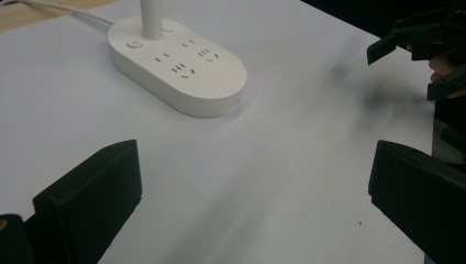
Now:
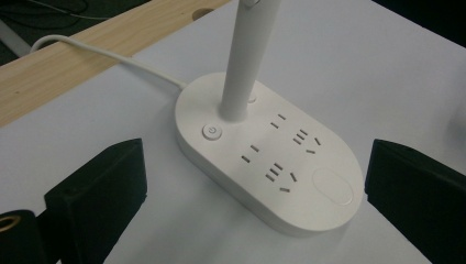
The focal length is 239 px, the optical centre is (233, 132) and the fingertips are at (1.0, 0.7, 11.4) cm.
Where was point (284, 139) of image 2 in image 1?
[190, 52]
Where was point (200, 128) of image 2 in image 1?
[126, 41]
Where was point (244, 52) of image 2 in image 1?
out of view
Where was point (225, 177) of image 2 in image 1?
[141, 69]
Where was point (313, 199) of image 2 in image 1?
[205, 83]
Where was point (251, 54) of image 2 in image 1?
out of view
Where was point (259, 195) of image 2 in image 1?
[165, 78]
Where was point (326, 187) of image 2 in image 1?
[217, 78]
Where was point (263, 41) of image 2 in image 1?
out of view
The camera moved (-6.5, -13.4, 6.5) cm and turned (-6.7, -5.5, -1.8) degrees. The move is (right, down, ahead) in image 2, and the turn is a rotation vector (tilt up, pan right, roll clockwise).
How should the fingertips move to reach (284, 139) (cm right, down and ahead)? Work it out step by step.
In image 1: (190, 52)
Lens distortion: small
Without the rotation = (190, 52) rotated by (6.7, 5.5, 1.8) degrees = (215, 20)
Disparity in y = 20 - 139 = -119 px
Pixels from centre = 20 - 132 = -112 px
Depth = (focal length * move down - pixels from centre * move ahead) / disparity = (239 * (-13.4) - (-112) * 6.5) / (-119) = (-3202.6 - (-728)) / (-119) = -2474.6 / (-119) = 20.8 cm
Right of the camera = (x - centre x) * depth / focal length = (284 - 233) * 20.8 / 239 = 4.4 cm
Down from the camera = (y - centre y) * depth / focal length = (139 - 132) * 20.8 / 239 = 0.6 cm
Offset = (right, down, depth) - fingertips = (4.4, 0.6, 20.8) - (1.0, 0.7, 11.4) = (3.4, -0.1, 9.4) cm
Would the fingertips close on that exact spot? no
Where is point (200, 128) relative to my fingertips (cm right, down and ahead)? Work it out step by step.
In image 1: (126, 41)
Lens distortion: small
Without the rotation = (126, 41) rotated by (6.7, 5.5, 1.8) degrees = (151, 8)
Disparity in y = 8 - 128 = -120 px
Pixels from centre = 8 - 132 = -124 px
Depth = (focal length * move down - pixels from centre * move ahead) / disparity = (239 * (-13.4) - (-124) * 6.5) / (-120) = (-3202.6 - (-806)) / (-120) = -2396.6 / (-120) = 20.0 cm
Right of the camera = (x - centre x) * depth / focal length = (200 - 233) * 20.0 / 239 = -2.8 cm
Down from the camera = (y - centre y) * depth / focal length = (128 - 132) * 20.0 / 239 = -0.3 cm
Offset = (right, down, depth) - fingertips = (-2.8, -0.3, 20.0) - (1.0, 0.7, 11.4) = (-3.8, -1.0, 8.6) cm
Would the fingertips close on that exact spot? no
